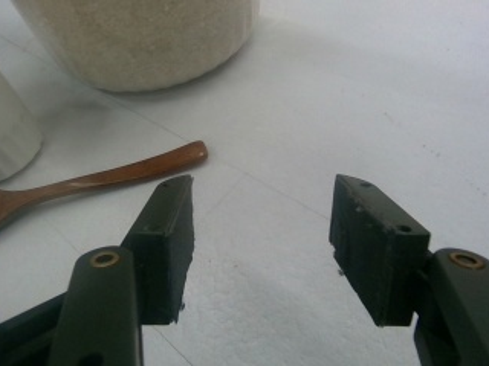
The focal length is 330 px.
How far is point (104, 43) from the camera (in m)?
0.198
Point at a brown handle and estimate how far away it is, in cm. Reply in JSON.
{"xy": [187, 156], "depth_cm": 20.0}
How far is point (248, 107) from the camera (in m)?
0.229
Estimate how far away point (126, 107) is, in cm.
24.6
